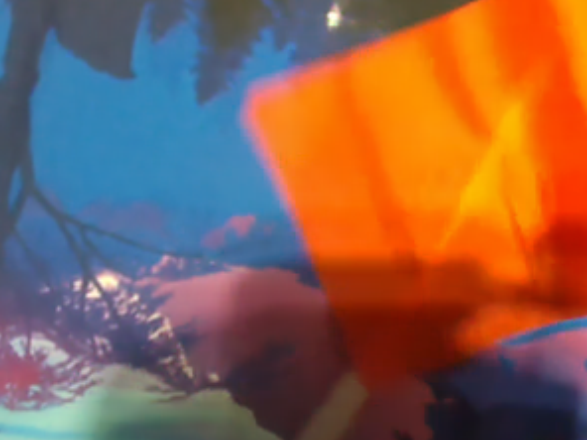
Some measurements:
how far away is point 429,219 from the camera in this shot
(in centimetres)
38.1 cm

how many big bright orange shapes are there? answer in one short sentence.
there is one big bright orange shape.

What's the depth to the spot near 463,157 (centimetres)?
37.8 cm

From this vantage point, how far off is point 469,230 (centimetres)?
38.1 cm

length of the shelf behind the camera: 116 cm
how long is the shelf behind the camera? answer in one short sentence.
the shelf behind the camera is 116 cm long.

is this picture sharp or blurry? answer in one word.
blurry

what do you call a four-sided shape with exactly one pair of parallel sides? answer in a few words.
a trapezoid (or trapezium)

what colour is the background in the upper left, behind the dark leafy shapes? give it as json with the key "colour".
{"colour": "blue"}

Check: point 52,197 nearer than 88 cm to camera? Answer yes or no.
yes

